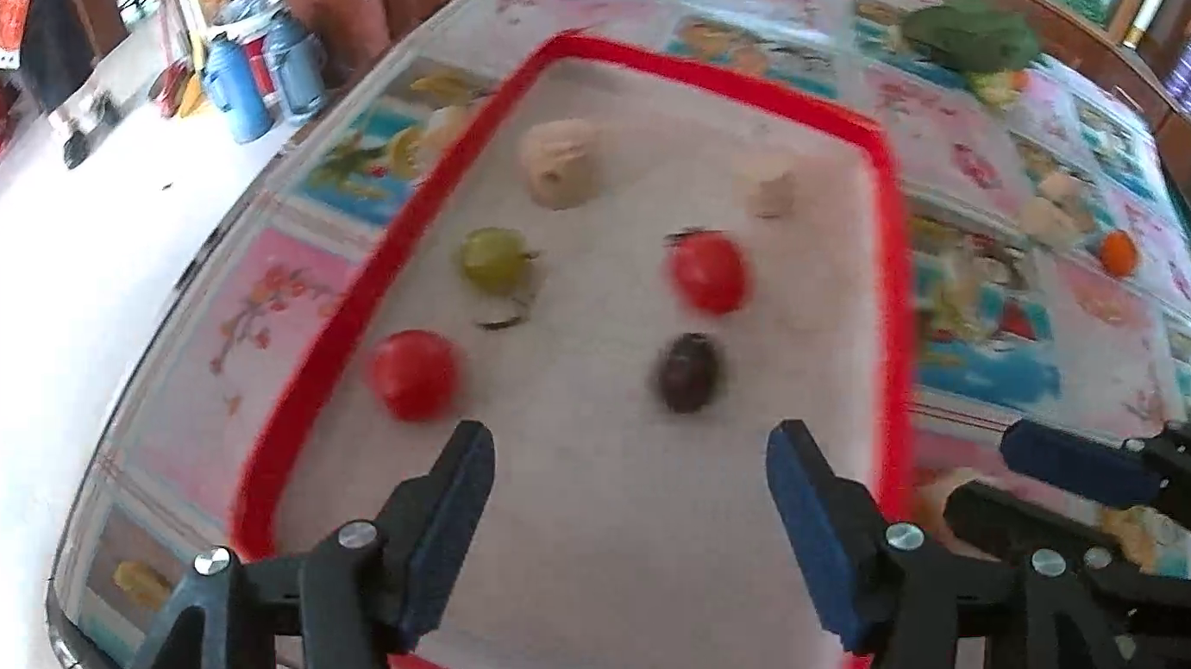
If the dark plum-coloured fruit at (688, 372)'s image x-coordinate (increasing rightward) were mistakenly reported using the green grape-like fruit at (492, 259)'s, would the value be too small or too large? Too small
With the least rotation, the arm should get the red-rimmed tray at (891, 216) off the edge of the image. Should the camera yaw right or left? Left
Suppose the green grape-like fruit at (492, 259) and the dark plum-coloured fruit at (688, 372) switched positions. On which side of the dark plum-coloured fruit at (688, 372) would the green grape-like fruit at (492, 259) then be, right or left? Right
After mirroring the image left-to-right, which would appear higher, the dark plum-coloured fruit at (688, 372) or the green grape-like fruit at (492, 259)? The green grape-like fruit
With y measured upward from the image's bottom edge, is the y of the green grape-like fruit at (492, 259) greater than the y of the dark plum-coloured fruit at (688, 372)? Yes
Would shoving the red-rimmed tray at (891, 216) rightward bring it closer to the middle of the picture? No
